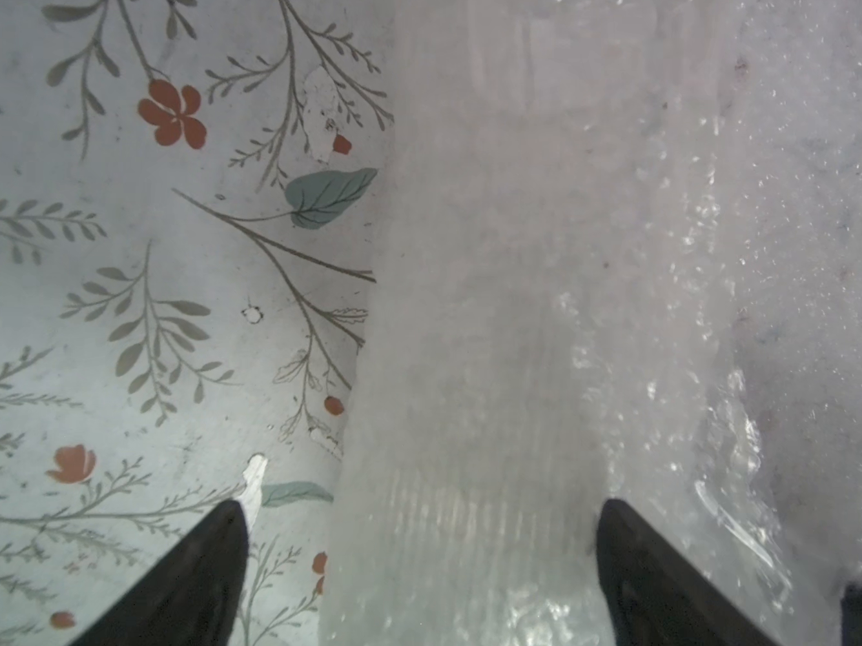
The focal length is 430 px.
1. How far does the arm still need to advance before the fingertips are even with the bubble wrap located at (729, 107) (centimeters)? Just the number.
14.9
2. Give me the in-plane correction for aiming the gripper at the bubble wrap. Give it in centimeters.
14.0 right and 6.4 up
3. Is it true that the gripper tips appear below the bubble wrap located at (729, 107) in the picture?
yes
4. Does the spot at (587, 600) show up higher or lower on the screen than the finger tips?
lower
